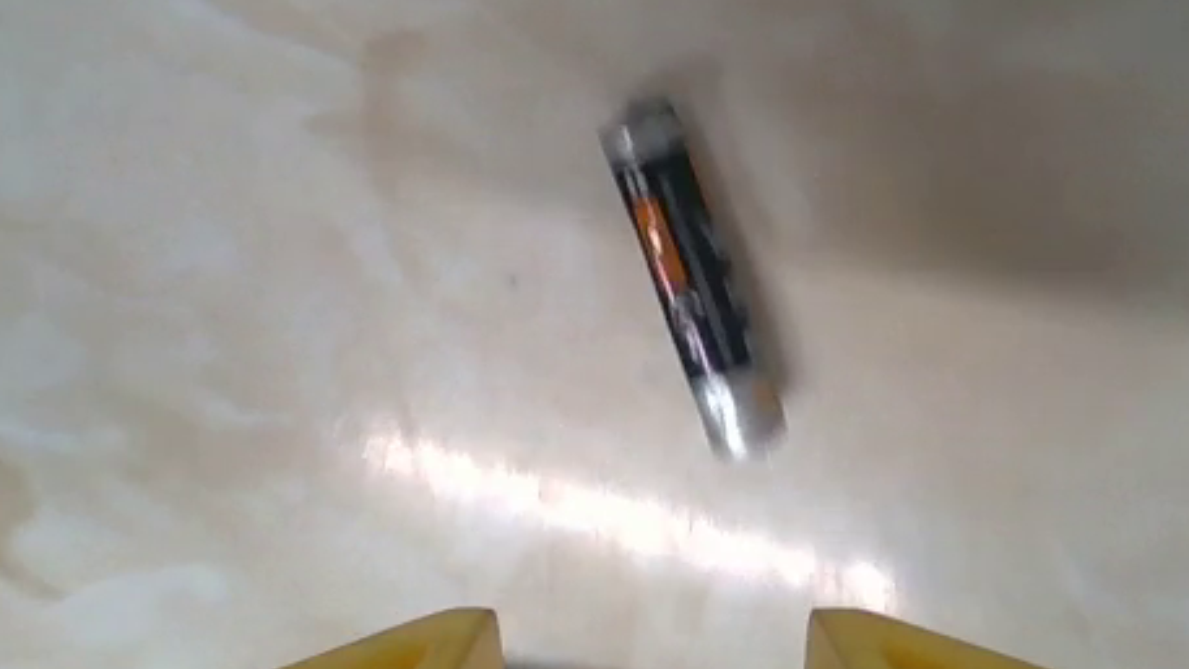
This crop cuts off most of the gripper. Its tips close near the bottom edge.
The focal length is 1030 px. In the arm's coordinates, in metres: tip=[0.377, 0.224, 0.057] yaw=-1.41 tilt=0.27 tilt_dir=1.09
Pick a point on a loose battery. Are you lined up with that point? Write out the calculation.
Loose battery: pixel (698, 313)
Going straight down, the gripper lands at: (719, 458)
Offset right in the image ≈ -0.003 m
Offset up in the image ≈ 0.022 m
Image right, in the arm's axes = (cos(yaw), sin(yaw)) = (cos(-1.41), sin(-1.41)) = (0.160, -0.987)
Image up, in the arm's axes = (-sin(yaw), cos(yaw)) = (0.987, 0.160)
Move = offset right × image right + offset up × image up = -0.003 × (0.160, -0.987) + 0.022 × (0.987, 0.160) = (0.021, 0.006) m
Target = tip + move = (0.377, 0.224) + (0.021, 0.006) = (0.398, 0.230) m
Distance to move = √(0.021² + 0.006²) = 0.022 m
Lined up (within 0.02 m)? 0.022 ≥ 0.02, so no
